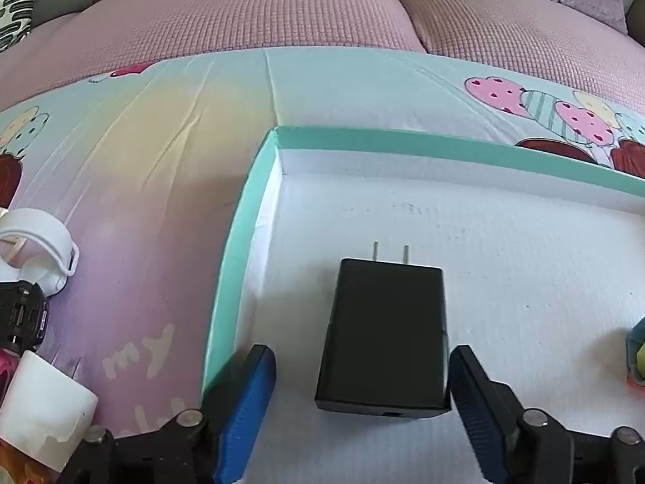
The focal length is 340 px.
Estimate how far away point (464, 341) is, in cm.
13.5
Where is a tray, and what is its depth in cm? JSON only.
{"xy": [553, 252], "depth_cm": 15.8}
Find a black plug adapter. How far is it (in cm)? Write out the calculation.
Location: (383, 364)
Opposite edges: (327, 333), (447, 345)
Size in the image = √((447 − 327)² + (345 − 333)²) = 121 px
True size ≈ 3.9 cm
Distance = focal length × true size / size in the image = 340 × 3.9 / 121 = 11.0 cm
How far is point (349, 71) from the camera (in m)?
0.226
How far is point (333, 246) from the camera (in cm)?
15.1
